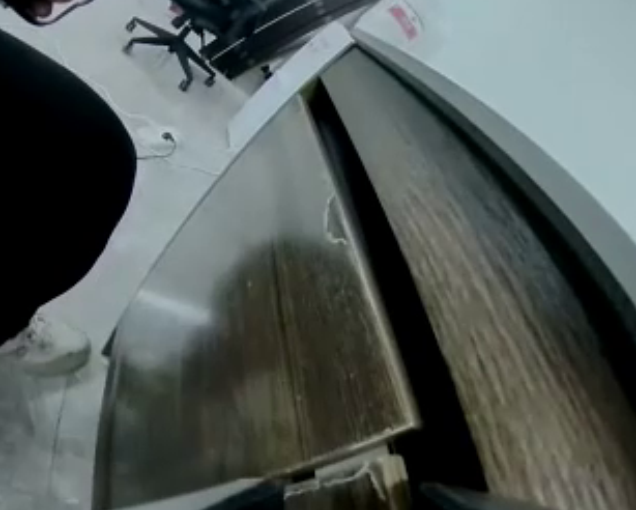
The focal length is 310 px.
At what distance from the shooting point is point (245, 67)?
2.57 metres

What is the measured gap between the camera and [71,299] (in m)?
0.67

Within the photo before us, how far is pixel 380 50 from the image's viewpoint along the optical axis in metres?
0.26

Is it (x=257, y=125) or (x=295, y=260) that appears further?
(x=257, y=125)

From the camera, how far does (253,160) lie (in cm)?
37.4

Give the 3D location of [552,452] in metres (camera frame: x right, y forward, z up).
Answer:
(0.068, 0.063, -0.054)

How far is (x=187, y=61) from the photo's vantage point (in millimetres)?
1784

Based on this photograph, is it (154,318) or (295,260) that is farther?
(154,318)

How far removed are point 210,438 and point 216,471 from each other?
0.087ft

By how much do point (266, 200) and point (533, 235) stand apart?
0.765ft

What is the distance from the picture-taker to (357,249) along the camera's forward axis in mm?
175

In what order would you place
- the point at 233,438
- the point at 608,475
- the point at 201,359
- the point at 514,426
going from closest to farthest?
the point at 608,475 < the point at 514,426 < the point at 233,438 < the point at 201,359

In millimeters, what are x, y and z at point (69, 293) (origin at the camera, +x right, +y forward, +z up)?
(-626, 679, -67)

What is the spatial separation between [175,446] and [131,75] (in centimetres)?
191.0

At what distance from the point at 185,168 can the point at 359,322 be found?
1.43 metres

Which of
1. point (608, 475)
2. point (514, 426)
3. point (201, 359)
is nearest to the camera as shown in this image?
point (608, 475)

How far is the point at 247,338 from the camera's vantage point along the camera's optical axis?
0.21 m

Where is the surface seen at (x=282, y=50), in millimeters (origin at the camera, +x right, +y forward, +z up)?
(-318, 2582, 1774)

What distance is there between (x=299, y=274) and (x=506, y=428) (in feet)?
0.49

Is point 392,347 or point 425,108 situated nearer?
point 392,347

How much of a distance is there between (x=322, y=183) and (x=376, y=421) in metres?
0.17

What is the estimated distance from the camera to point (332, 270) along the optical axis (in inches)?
7.03

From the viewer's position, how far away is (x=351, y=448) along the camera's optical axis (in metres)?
0.12
